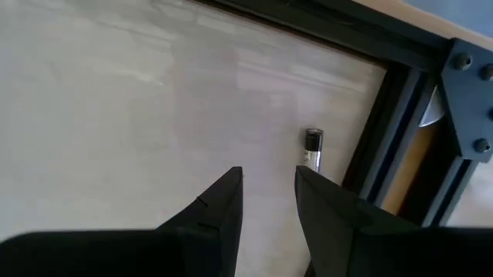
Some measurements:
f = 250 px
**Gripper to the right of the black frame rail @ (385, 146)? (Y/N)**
N.

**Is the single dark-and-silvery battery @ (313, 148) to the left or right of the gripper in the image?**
right

